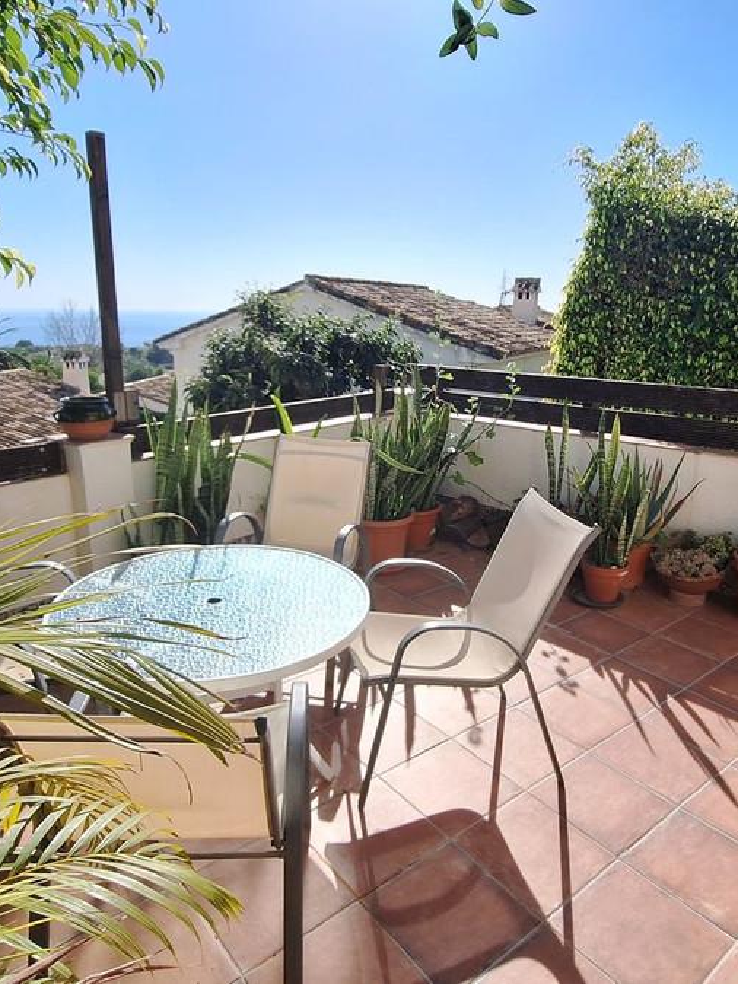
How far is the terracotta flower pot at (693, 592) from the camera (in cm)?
378.1
